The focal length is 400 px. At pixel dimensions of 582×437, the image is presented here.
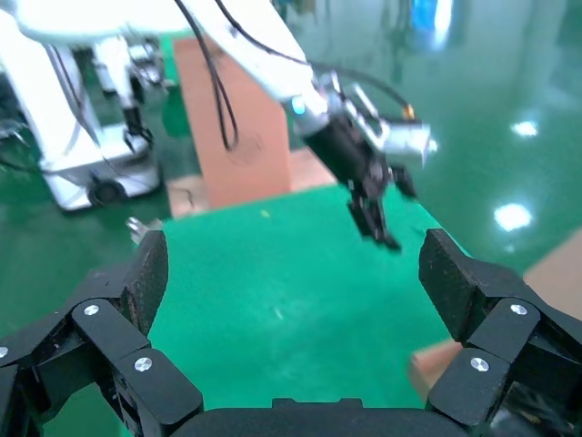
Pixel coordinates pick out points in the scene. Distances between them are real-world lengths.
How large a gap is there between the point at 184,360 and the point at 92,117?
2.003 m

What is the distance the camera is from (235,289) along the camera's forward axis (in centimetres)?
67.3

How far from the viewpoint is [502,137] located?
2.234 metres

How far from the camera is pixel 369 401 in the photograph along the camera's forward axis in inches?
20.23

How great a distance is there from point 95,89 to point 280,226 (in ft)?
9.938

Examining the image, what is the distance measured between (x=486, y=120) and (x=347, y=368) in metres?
2.245

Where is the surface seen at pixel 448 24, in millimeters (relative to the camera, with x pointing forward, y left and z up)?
(3708, -1440, 1780)

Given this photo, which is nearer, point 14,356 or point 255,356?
point 14,356

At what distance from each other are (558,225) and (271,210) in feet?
4.577

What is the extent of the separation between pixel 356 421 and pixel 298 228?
74.3cm

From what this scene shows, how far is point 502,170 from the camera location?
199.5 centimetres

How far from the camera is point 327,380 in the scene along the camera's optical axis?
1.768 ft

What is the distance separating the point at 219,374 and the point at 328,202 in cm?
45.8

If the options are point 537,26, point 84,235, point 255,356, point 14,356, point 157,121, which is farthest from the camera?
point 537,26

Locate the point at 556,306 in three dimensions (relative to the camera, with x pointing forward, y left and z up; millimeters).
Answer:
(533, -348, -115)

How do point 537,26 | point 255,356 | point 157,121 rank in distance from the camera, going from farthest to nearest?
point 537,26, point 157,121, point 255,356

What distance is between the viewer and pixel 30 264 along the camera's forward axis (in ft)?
6.035

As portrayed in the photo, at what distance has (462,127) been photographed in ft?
7.660

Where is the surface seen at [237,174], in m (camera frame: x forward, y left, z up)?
(1.683, 0.229, 0.187)

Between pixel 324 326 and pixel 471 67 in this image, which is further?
pixel 471 67

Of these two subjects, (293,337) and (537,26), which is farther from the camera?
(537,26)

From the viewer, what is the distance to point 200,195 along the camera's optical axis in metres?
2.048

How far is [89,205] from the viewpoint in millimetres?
2189
